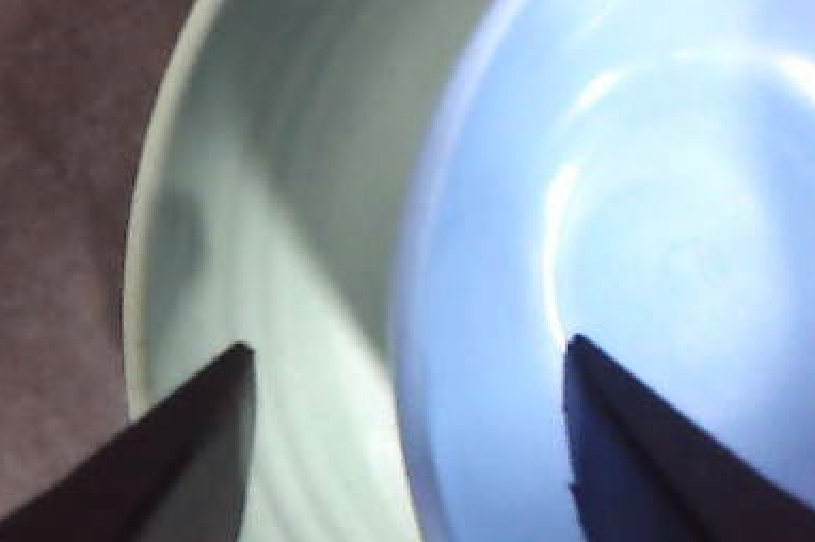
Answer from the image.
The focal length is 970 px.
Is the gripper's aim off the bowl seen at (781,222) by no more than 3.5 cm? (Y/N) N
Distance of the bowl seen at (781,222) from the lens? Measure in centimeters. 17.5 cm
